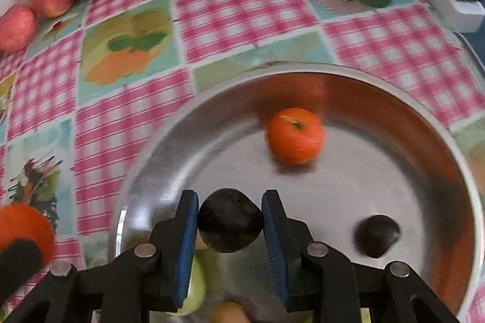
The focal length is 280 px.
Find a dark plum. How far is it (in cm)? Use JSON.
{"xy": [230, 226], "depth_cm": 10.7}
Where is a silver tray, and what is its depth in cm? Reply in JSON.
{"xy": [400, 106], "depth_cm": 15.2}
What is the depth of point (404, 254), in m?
0.139
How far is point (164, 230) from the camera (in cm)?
8.9
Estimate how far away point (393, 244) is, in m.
0.130
